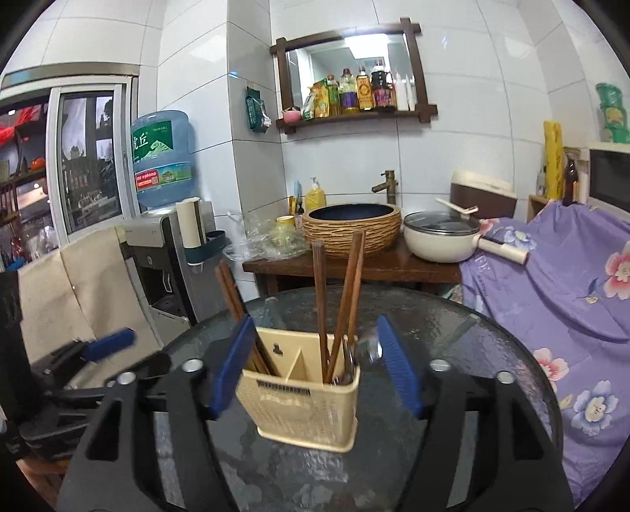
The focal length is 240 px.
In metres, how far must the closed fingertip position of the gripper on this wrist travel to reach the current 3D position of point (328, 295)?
0.520

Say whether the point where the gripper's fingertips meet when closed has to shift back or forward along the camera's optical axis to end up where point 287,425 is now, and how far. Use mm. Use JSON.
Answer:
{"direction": "forward", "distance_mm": 105}

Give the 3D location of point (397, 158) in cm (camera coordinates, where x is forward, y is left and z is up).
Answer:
(102.4, -38.8, 44.5)

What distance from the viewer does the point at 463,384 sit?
68 millimetres

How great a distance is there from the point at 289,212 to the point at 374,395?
104.7 cm

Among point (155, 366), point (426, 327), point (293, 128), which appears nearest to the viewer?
point (155, 366)

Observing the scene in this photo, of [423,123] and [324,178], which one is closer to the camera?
[423,123]

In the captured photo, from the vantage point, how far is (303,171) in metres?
1.201

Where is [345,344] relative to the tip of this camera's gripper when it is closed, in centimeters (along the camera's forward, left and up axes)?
(7.7, -2.6, -4.5)

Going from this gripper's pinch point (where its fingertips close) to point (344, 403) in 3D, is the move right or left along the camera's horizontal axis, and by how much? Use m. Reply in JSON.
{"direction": "right", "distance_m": 0.025}

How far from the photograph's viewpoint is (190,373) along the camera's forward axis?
0.245 ft

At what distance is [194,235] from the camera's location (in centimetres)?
78.2

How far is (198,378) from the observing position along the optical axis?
0.075 metres

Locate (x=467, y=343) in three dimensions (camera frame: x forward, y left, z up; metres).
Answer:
(0.384, -0.302, -0.176)

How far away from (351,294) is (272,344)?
0.434 ft

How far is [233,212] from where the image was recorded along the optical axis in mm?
932

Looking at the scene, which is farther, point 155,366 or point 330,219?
point 330,219

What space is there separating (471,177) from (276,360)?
0.923 m

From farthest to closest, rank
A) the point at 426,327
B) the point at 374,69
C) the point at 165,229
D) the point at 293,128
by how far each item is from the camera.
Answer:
1. the point at 293,128
2. the point at 374,69
3. the point at 165,229
4. the point at 426,327

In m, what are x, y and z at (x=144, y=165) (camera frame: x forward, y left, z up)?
(0.710, 0.650, 0.338)

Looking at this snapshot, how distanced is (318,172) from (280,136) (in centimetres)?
28.8

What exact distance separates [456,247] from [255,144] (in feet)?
2.943

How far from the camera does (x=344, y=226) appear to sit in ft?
2.545

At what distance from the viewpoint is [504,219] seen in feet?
2.311

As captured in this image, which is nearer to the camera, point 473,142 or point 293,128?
point 473,142

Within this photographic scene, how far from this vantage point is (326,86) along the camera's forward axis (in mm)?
922

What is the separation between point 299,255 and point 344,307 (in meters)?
0.734
